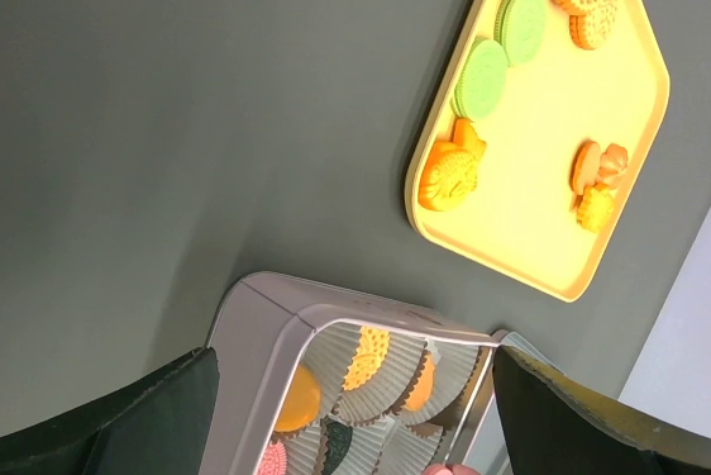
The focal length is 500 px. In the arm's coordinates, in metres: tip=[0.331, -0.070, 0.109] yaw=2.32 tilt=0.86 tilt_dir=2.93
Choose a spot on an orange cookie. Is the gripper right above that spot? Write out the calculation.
Orange cookie: at (587, 161)
Going straight down, the gripper lands at: (204, 274)
Error right in the picture ≈ 0.332 m
Error up in the picture ≈ 0.012 m
Picture right, in the arm's axes = (cos(yaw), sin(yaw)) = (cos(2.32), sin(2.32)) = (-0.681, 0.732)
Picture up, in the arm's axes = (-sin(yaw), cos(yaw)) = (-0.732, -0.681)
Move = error right × picture right + error up × picture up = 0.332 × (-0.681, 0.732) + 0.012 × (-0.732, -0.681) = (-0.235, 0.235) m
New position = tip + move = (0.331, -0.070) + (-0.235, 0.235) = (0.096, 0.165) m
Length of the move = √((-0.235)² + 0.235²) = 0.332 m
Lined up (within 0.02 m)? 0.332 ≥ 0.02, so no
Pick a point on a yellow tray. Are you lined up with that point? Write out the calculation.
Yellow tray: at (573, 96)
Going straight down, the gripper lands at: (204, 274)
Error right in the picture ≈ 0.301 m
Error up in the picture ≈ 0.062 m
Picture right, in the arm's axes = (cos(yaw), sin(yaw)) = (cos(2.32), sin(2.32)) = (-0.681, 0.732)
Picture up, in the arm's axes = (-sin(yaw), cos(yaw)) = (-0.732, -0.681)
Move = error right × picture right + error up × picture up = 0.301 × (-0.681, 0.732) + 0.062 × (-0.732, -0.681) = (-0.250, 0.178) m
New position = tip + move = (0.331, -0.070) + (-0.250, 0.178) = (0.081, 0.108) m
Length of the move = √((-0.250)² + 0.178²) = 0.307 m
Lined up (within 0.02 m)? 0.307 ≥ 0.02, so no
